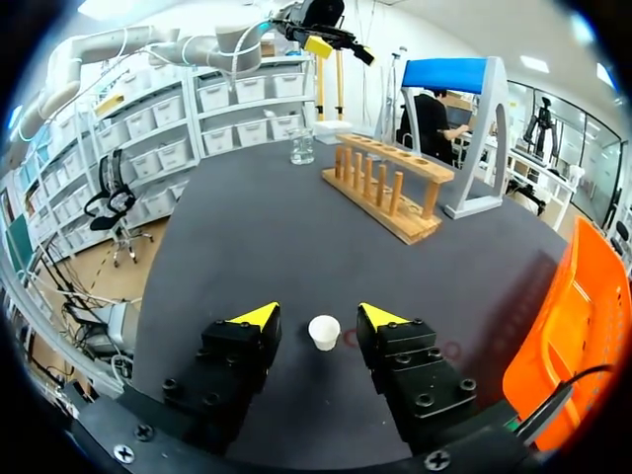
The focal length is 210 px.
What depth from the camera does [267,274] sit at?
0.690 feet

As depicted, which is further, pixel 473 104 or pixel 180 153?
pixel 473 104

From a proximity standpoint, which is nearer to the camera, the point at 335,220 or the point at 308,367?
the point at 308,367

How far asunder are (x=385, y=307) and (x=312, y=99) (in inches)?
80.27

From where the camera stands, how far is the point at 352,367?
128 mm

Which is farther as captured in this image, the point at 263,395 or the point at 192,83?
the point at 192,83

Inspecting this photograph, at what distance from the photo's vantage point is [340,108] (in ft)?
6.194

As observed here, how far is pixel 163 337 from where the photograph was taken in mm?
140

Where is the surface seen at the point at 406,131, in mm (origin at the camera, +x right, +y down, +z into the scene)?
(694, -797, 1441)

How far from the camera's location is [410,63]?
0.315 metres

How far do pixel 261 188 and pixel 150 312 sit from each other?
298 mm

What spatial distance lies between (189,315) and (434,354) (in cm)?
20.5

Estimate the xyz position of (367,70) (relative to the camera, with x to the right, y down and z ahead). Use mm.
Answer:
(630, -2117, 2103)

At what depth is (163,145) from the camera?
1.401 metres

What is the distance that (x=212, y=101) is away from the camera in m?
1.381

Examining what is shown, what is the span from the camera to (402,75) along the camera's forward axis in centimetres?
33.4

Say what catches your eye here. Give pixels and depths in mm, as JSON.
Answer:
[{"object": "stopper", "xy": [325, 333], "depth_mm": 128}]

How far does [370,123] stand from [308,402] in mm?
3007
